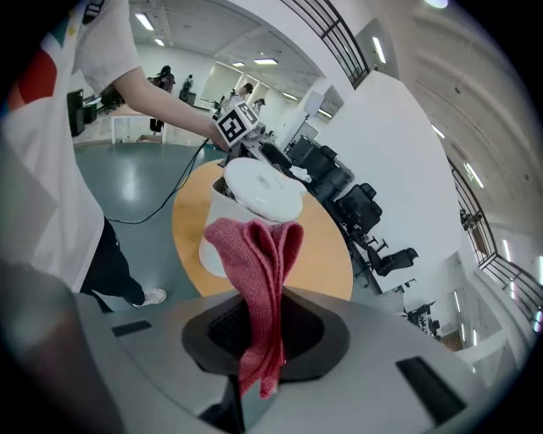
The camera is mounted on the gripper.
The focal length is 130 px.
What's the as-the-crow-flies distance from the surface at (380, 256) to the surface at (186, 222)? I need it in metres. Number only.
3.38
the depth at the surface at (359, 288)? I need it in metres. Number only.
2.05
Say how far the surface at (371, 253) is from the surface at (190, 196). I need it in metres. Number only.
2.93
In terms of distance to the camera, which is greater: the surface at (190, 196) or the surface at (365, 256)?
surface at (365, 256)
